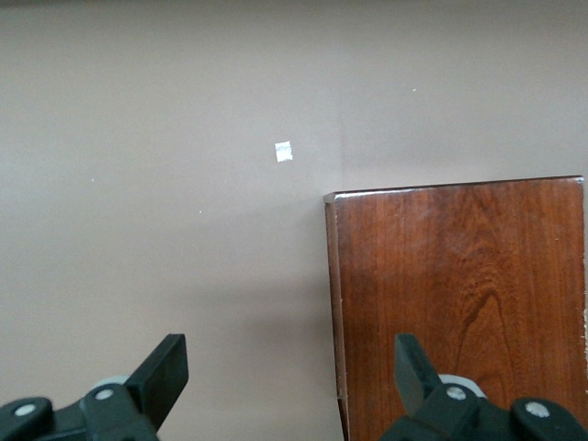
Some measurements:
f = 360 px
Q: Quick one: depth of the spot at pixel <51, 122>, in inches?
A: 22.4in
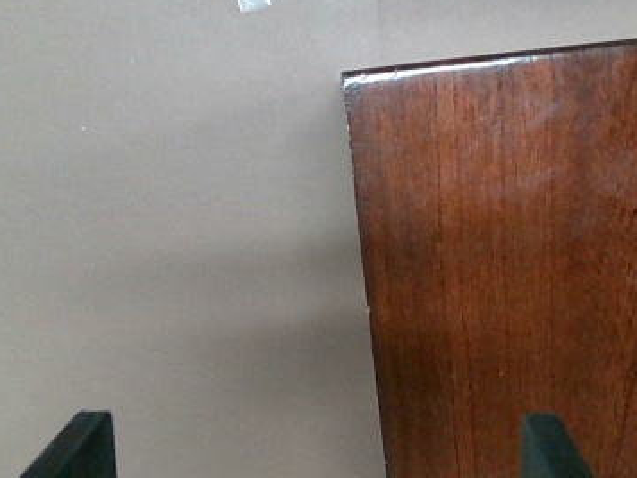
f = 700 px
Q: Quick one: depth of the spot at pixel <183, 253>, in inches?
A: 21.4in
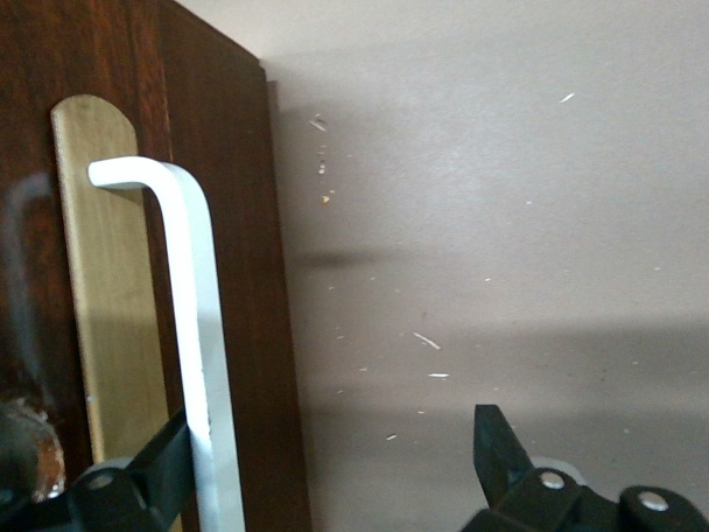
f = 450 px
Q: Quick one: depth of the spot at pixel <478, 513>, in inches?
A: 3.5in
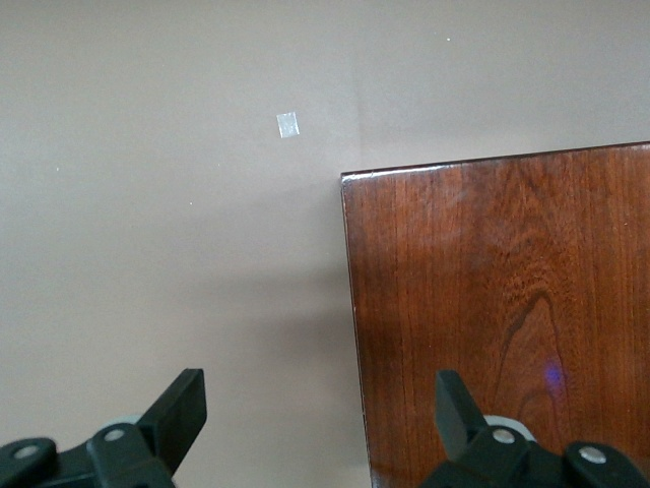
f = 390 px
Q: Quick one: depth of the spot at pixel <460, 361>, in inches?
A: 13.1in
